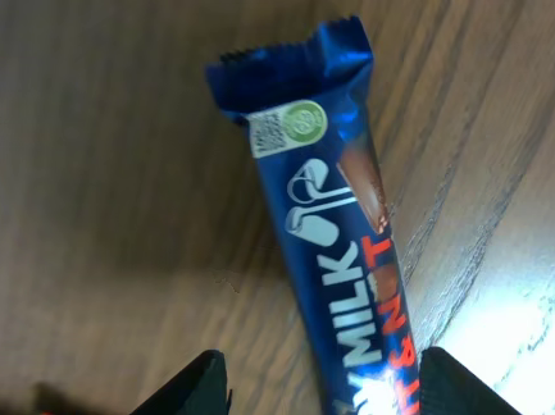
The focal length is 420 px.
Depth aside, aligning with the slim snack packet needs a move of one centimetre to the left and six centimetres up.
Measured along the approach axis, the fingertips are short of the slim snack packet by three centimetres.
